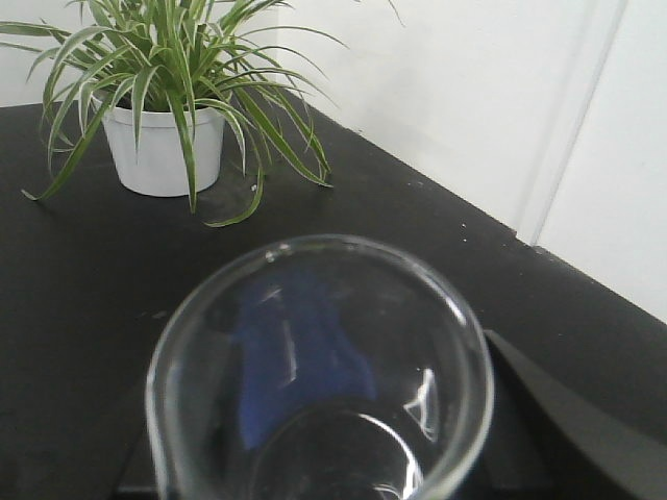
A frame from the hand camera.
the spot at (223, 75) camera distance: 70 centimetres
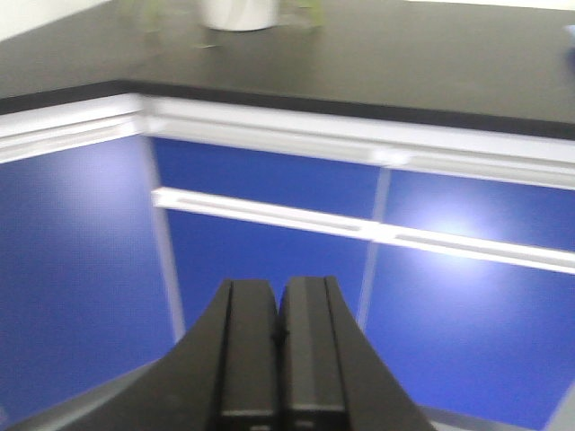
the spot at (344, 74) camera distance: 67 centimetres
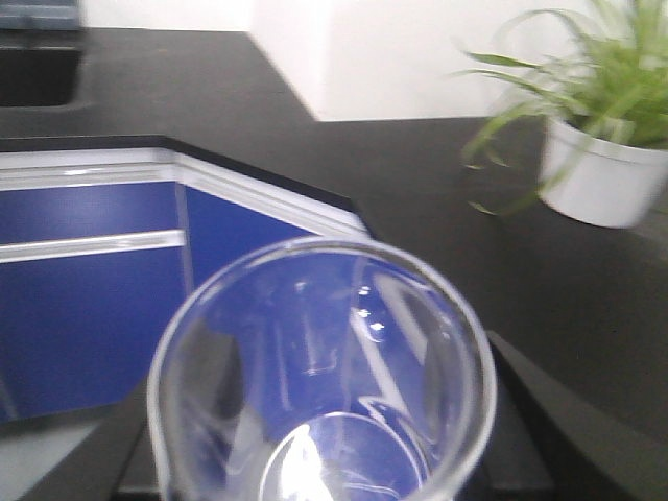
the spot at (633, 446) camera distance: 8 centimetres
